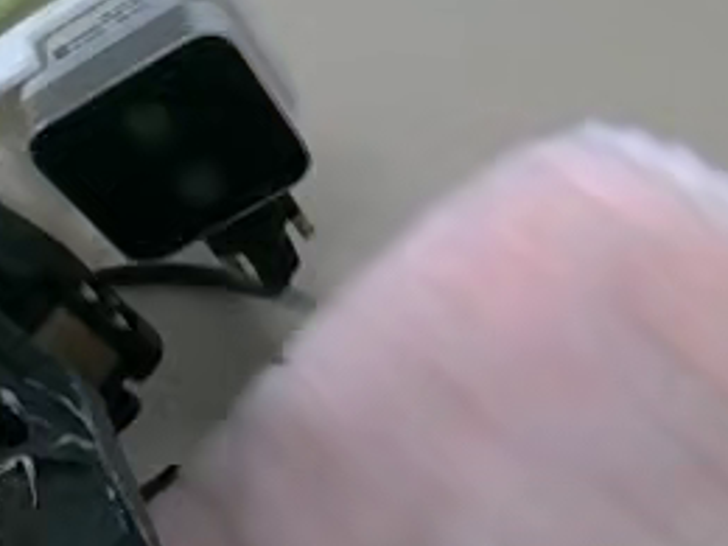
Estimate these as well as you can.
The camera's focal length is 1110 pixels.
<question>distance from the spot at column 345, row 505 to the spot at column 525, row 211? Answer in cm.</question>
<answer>7.9 cm.</answer>
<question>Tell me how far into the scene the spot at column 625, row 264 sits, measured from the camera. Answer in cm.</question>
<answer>22.1 cm.</answer>
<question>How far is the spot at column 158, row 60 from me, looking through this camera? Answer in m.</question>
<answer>0.195 m.</answer>
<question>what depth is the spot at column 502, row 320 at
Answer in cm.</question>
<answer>22.2 cm.</answer>
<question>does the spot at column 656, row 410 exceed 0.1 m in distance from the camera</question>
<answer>Yes.</answer>
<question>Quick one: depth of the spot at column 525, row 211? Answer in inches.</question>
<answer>9.6 in.</answer>
